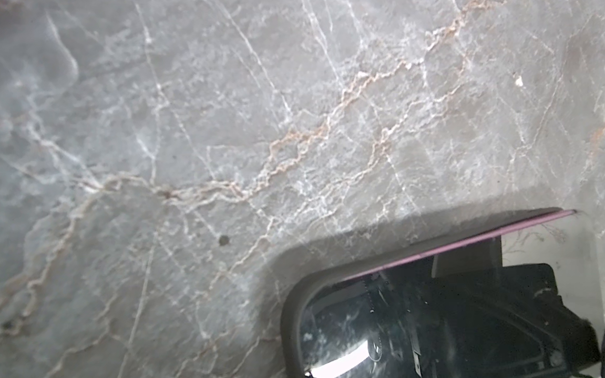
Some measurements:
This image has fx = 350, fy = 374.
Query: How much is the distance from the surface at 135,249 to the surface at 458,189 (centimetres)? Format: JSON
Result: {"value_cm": 11.4}
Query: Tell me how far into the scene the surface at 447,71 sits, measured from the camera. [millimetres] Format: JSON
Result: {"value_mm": 141}
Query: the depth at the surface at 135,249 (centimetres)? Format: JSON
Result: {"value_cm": 8.5}
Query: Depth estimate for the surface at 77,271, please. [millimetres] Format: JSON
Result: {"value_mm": 80}
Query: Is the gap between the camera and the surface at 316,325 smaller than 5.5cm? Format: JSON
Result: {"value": false}
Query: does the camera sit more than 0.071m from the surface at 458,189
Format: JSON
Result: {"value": true}
